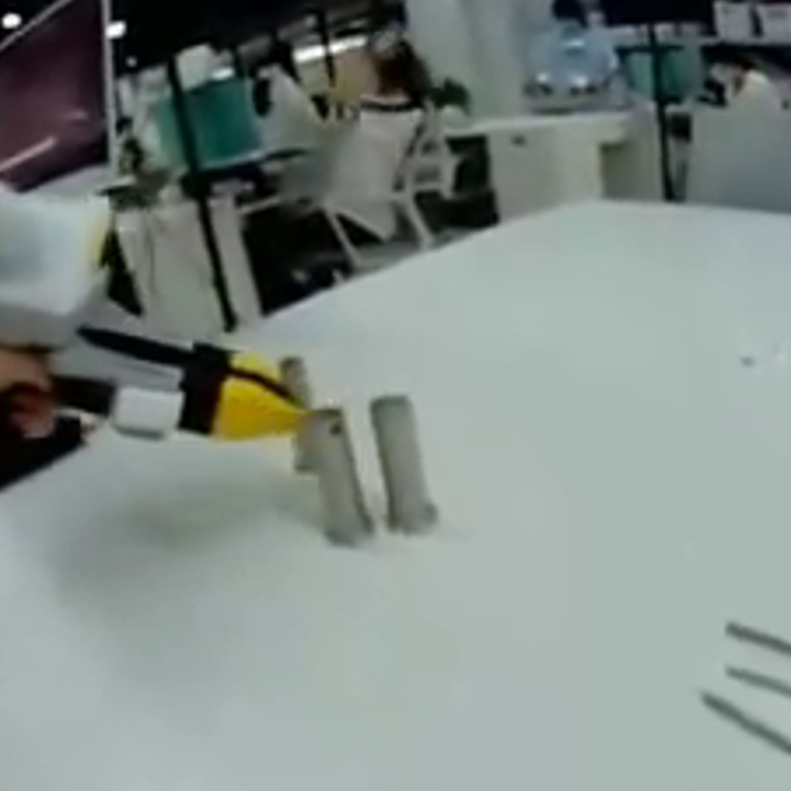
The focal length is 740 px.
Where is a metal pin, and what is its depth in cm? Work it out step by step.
Pixel: (414, 512)
Edge pixels: (392, 398), (415, 533)
Apparent size = √((415 - 392)² + (533 - 398)²) = 137 px
True size ≈ 6.8 cm
Depth = focal length × true size / apparent size = 740 × 6.8 / 137 = 36.7 cm
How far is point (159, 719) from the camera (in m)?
0.277
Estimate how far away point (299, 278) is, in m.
2.437
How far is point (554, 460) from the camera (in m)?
0.395
